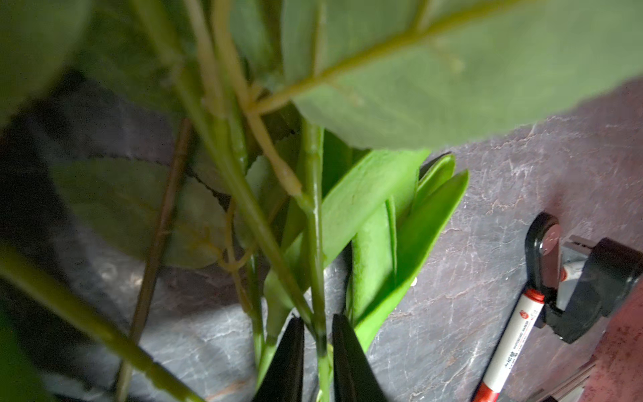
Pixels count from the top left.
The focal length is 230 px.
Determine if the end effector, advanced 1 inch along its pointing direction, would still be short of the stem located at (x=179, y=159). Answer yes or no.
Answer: no
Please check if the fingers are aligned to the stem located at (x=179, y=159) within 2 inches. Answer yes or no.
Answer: no
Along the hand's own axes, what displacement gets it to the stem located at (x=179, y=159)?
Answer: left by 1.8 inches, then up by 2.6 inches, then forward by 0.4 inches
